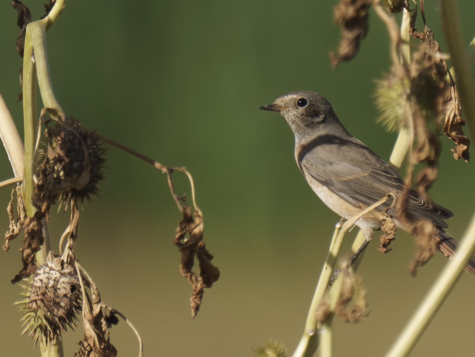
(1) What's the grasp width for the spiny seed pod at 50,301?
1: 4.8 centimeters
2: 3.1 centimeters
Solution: 2
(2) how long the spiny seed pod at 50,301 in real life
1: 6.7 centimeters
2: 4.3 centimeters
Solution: 2
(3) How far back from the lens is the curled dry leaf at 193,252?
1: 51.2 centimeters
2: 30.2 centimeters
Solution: 1
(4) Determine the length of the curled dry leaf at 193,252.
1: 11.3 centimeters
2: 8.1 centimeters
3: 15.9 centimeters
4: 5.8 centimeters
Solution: 4
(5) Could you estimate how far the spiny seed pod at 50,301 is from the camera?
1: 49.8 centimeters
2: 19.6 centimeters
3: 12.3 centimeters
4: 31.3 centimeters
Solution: 1
